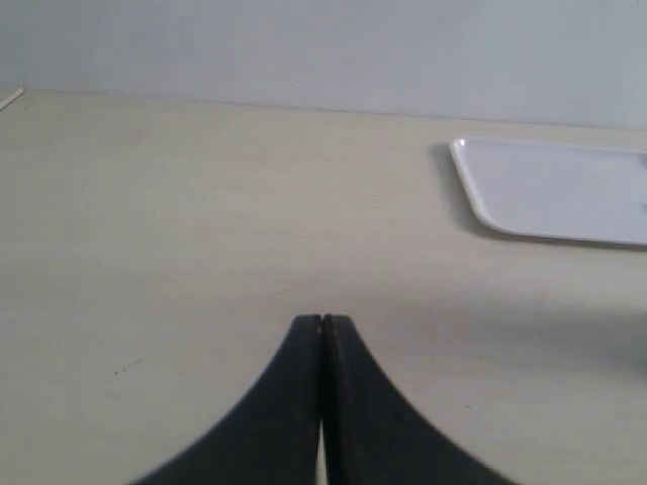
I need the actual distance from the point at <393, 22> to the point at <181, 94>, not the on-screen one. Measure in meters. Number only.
0.290

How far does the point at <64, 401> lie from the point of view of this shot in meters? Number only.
0.295

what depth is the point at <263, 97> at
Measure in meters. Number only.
0.672

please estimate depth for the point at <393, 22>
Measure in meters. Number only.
0.621

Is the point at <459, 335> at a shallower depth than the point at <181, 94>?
Yes

